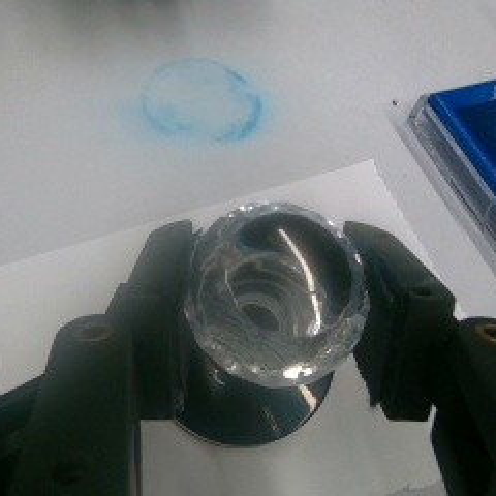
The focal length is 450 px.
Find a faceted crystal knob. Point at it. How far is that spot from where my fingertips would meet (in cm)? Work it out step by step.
Where the fingertips would meet: at (266, 274), depth ≈ 11.2 cm
Faceted crystal knob: at (251, 249), depth ≈ 9.2 cm
Ahead = object depth − fingertip depth = 9.2 − 11.2 = -2.0 cm
Right of the fingertips ≈ -0.5 cm
Down from the fingertips ≈ -0.6 cm
Distance = √(ahead² + right² + down²) = √((-2.0)² + (-0.5)² + (-0.6)²) = 2.1 cm
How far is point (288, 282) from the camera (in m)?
0.089
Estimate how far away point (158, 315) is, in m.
0.076
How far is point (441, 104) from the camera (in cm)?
17.4
